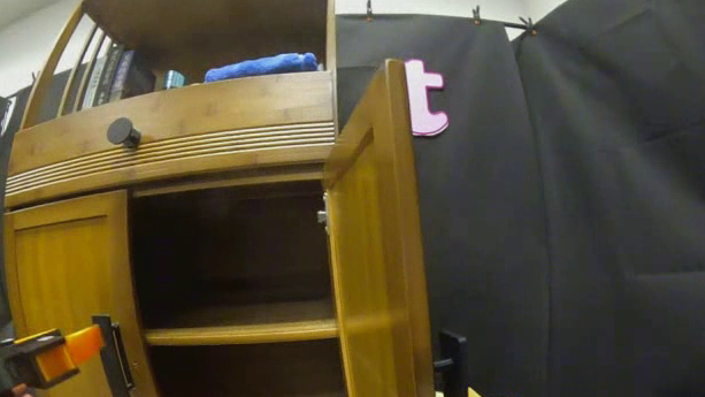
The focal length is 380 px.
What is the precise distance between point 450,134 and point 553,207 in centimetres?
40.9

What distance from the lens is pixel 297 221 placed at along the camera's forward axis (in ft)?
2.78

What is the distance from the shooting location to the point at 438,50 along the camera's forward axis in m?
1.16

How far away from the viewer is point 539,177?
1048mm

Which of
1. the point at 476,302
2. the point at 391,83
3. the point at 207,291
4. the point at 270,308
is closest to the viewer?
the point at 391,83

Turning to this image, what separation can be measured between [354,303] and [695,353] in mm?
777

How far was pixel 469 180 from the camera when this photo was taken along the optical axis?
1.06m

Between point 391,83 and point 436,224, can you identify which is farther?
point 436,224

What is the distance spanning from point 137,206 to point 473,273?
0.89 m

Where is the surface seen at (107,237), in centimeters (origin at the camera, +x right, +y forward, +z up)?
(-34.5, 43.2, -4.5)

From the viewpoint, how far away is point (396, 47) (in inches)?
45.24

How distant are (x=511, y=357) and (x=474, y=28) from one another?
1310mm

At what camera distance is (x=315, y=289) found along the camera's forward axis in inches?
32.47

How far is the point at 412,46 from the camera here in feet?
3.79

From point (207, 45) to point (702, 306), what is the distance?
136.6 cm

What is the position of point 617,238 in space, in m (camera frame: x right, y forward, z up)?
(0.668, 0.758, -0.091)

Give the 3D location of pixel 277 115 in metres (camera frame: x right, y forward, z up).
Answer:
(-0.102, 0.483, 0.129)

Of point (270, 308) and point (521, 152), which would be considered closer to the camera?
point (270, 308)

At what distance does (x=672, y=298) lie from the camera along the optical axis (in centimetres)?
56.5

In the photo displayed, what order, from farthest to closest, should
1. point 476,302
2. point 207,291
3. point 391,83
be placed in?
point 476,302 > point 207,291 > point 391,83

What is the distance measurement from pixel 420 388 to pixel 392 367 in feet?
0.14

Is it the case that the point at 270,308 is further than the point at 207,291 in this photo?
No

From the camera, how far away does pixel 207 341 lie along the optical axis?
16.76 inches
